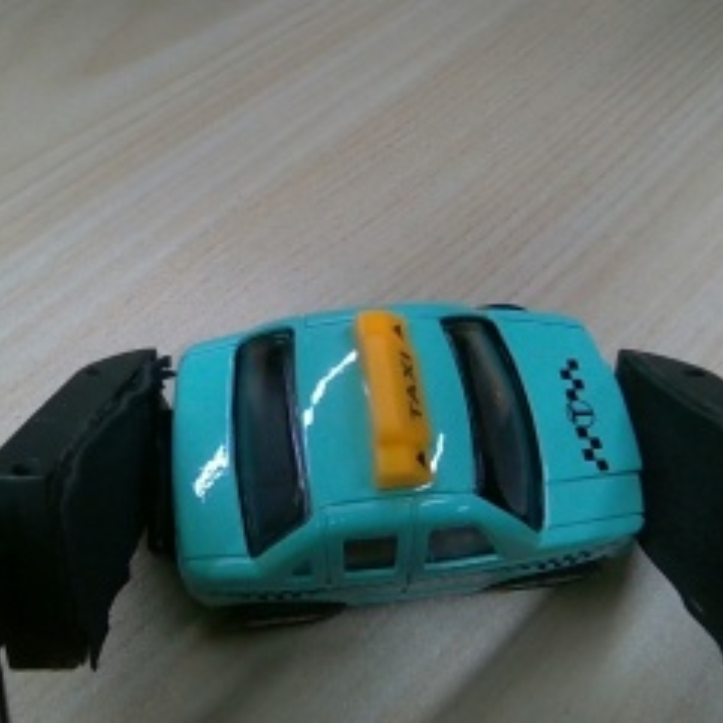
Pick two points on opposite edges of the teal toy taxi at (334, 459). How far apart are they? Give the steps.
Actual size ≈ 5.4 cm
Opposite edges: (172, 477), (627, 427)
Apparent size = √((627 - 172)² + (477 - 427)²) = 458 px
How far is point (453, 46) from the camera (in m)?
0.14
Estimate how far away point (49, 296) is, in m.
0.12
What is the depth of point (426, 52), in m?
0.14
